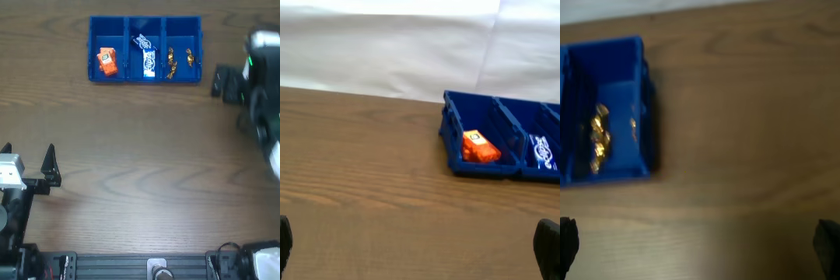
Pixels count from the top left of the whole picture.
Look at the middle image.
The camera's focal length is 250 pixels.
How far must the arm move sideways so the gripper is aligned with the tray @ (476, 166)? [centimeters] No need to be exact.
Best guess: 9 centimeters to the right.
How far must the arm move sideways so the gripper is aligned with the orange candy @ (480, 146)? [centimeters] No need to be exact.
Best guess: 9 centimeters to the right.
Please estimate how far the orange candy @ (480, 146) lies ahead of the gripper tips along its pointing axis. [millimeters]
About 281 millimeters, forward only.
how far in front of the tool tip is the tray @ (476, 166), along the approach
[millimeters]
That'd be 252 millimeters.
